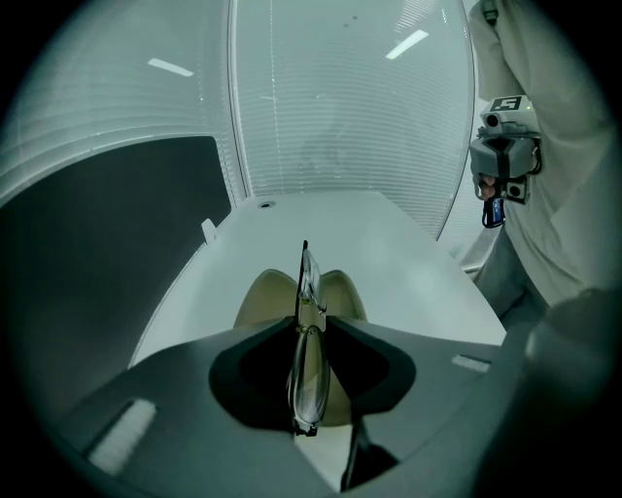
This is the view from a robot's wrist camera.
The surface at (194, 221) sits 27.5 centimetres from the camera.
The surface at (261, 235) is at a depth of 35.0 centimetres.
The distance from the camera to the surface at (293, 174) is 60.6 centimetres.
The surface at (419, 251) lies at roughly 28.4 centimetres from the camera.
